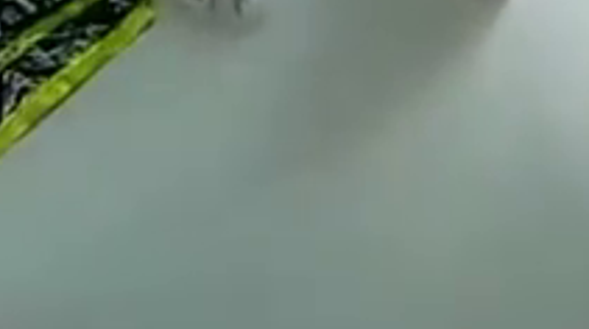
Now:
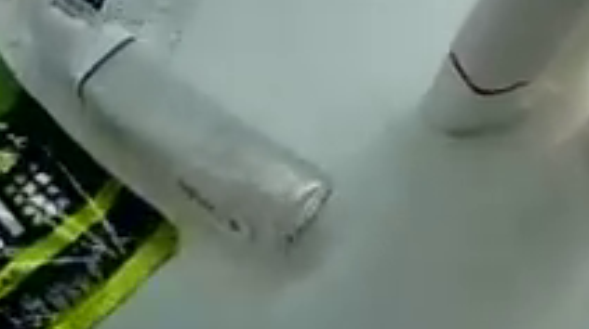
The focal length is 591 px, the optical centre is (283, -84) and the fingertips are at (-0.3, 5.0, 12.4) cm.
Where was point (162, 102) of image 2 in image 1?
out of view
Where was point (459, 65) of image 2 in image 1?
out of view
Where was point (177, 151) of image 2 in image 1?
out of view
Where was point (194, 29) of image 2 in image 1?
out of view
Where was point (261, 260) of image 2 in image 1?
[218, 24]
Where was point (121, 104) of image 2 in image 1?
out of view
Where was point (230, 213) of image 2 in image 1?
out of view
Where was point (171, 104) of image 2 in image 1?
out of view
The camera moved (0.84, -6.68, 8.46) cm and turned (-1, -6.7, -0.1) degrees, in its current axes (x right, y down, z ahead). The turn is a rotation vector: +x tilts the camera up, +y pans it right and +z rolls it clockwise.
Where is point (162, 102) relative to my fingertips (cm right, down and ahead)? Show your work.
In image 1: out of view, so can't triangulate
Depth ≈ 17.6 cm
Right of the camera ≈ -3.8 cm
Down from the camera ≈ 5.8 cm
Offset = (right, down, depth) - fingertips = (-3.8, 5.8, 17.6) - (-0.3, 5.0, 12.4) = (-3.5, 0.8, 5.2) cm
Between the fingers? no
